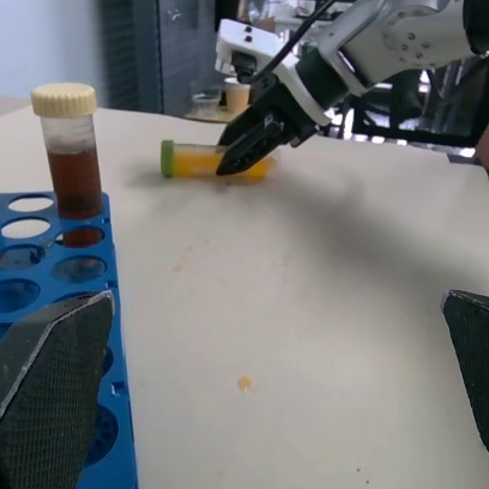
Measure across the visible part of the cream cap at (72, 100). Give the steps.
Physical span ≈ 3.3 cm
Edge pixels: (32, 100), (96, 100)
Apparent span = 96 - 32 = 64 px
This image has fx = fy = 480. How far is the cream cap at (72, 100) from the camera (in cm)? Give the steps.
Depth = focal length · physical span / apparent span = 480 · 3.3 / 64 = 24.8 cm
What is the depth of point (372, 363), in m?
0.26
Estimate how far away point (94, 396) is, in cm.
8.8
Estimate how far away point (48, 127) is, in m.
0.26
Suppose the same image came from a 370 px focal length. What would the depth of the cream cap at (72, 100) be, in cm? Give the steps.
Depth = focal length · physical span / apparent span = 370 · 3.3 / 64 = 19.1 cm
